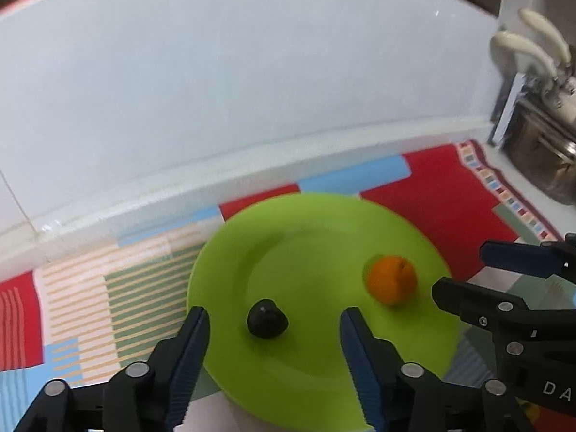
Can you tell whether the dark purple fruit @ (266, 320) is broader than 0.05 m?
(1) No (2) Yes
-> (1) No
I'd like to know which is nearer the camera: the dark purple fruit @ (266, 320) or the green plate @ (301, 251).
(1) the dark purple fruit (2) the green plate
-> (1) the dark purple fruit
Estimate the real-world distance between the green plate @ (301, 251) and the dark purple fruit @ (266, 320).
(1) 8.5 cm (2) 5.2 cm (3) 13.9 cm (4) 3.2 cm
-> (1) 8.5 cm
